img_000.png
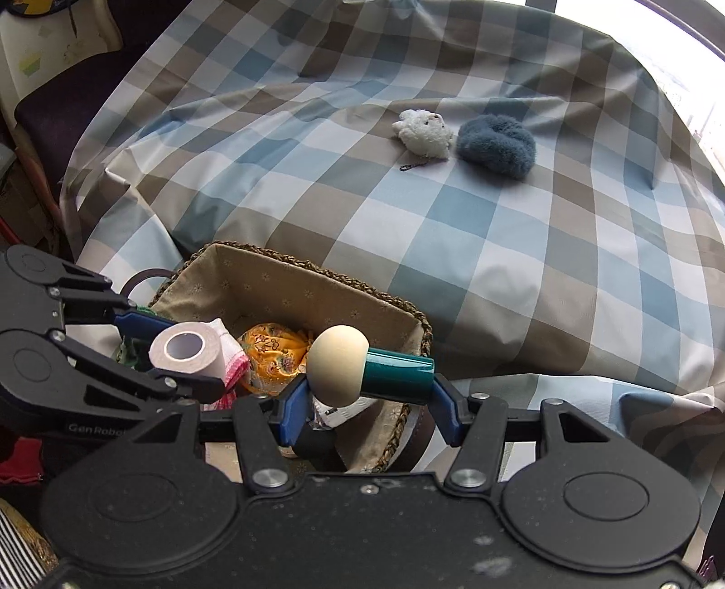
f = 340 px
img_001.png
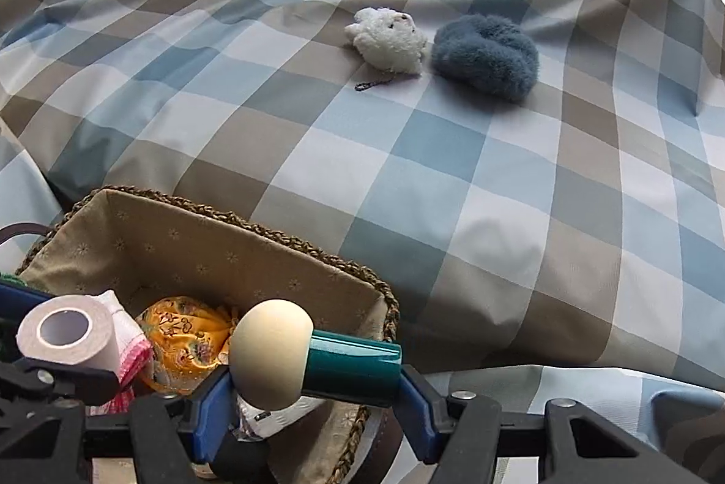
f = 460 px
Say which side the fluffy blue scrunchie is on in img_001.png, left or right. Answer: Right
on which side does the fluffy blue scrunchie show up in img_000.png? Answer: Right
